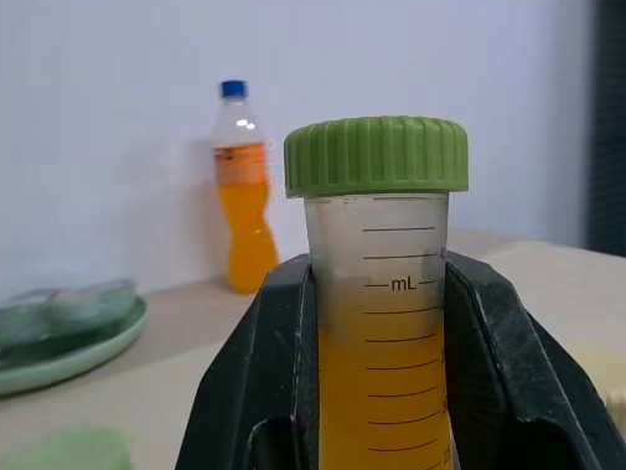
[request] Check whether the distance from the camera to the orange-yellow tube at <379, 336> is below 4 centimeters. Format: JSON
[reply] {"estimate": false}
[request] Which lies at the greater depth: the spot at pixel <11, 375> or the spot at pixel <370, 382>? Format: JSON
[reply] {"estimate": "spot at pixel <11, 375>"}
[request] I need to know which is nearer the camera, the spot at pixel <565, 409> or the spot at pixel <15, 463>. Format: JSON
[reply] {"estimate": "spot at pixel <565, 409>"}
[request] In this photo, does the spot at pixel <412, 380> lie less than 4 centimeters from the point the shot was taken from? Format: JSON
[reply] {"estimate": false}
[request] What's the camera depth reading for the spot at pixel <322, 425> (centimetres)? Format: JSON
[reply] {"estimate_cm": 9.5}
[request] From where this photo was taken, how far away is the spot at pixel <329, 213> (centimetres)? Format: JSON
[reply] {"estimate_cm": 8.6}
